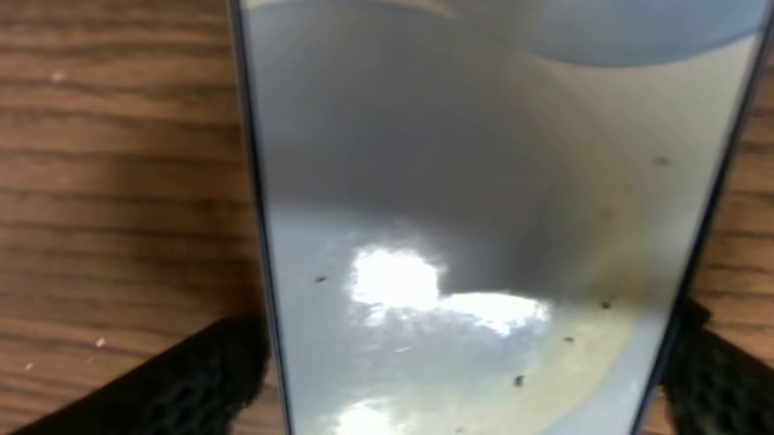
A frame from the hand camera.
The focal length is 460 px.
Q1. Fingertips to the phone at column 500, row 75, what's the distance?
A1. The gap between the jaw tips and the phone at column 500, row 75 is about 2.3 in.

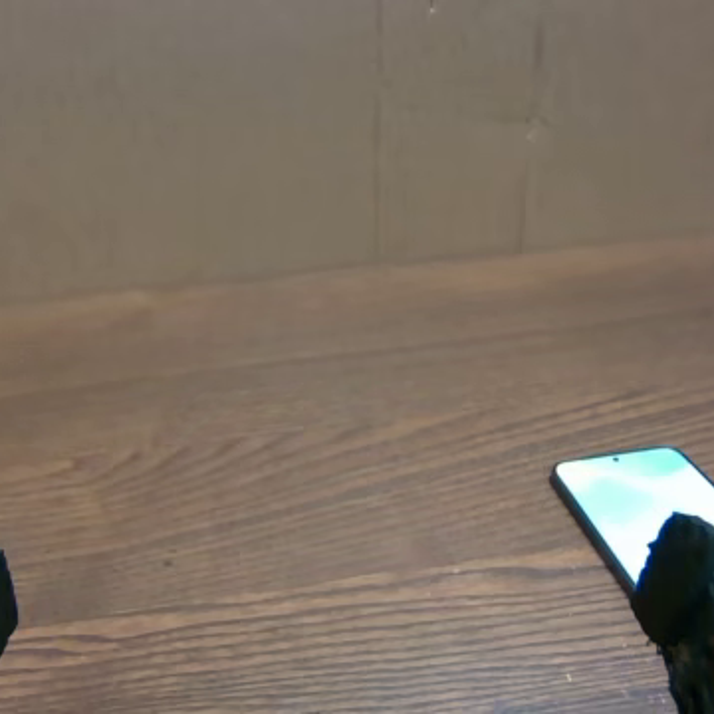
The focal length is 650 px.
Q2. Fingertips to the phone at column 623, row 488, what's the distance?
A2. The gap between the jaw tips and the phone at column 623, row 488 is about 11.6 in.

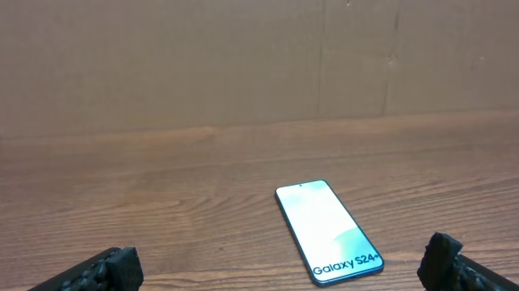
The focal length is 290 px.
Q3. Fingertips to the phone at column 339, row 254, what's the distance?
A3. The gap between the jaw tips and the phone at column 339, row 254 is about 8.8 in.

